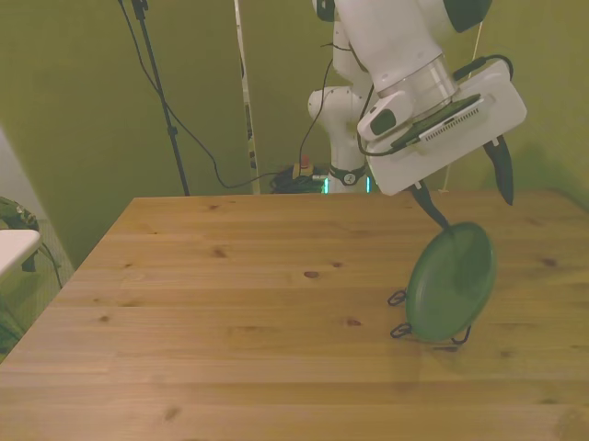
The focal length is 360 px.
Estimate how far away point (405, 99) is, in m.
0.411
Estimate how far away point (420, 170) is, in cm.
45.9
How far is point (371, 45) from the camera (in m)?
0.399
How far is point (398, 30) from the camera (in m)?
0.383
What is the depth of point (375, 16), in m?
0.382
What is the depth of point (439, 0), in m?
0.426
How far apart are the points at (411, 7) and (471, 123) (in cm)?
15.2
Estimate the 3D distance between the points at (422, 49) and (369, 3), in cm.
7.7
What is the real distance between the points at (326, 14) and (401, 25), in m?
0.485
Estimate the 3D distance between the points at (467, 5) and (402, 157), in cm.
19.0
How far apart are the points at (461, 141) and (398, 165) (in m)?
0.080
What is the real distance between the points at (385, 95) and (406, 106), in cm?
3.1
